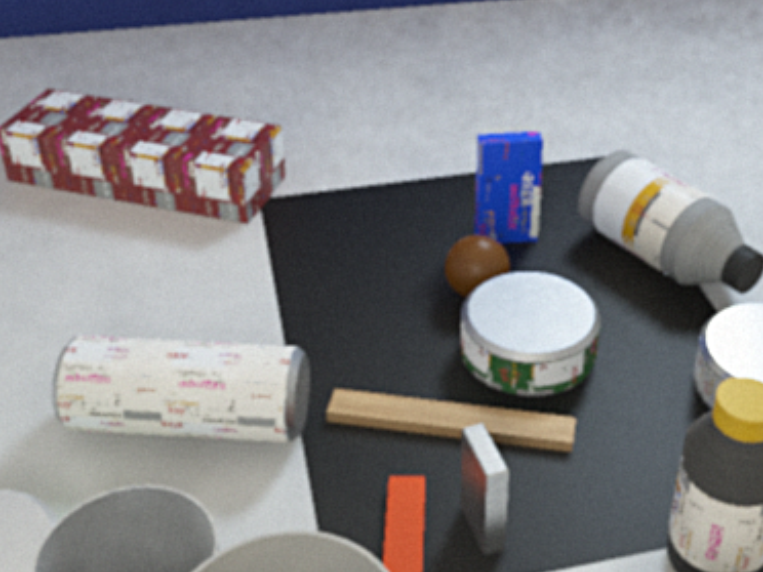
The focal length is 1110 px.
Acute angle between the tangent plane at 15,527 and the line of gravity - 90 deg
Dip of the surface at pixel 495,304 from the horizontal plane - 0 deg
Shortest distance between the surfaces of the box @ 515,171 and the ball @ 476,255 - 3 cm
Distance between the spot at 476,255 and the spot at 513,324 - 7 cm
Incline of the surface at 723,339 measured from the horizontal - 0 deg
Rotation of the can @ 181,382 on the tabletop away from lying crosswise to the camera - 7 deg
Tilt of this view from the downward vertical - 52 deg
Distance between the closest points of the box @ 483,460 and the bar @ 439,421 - 4 cm
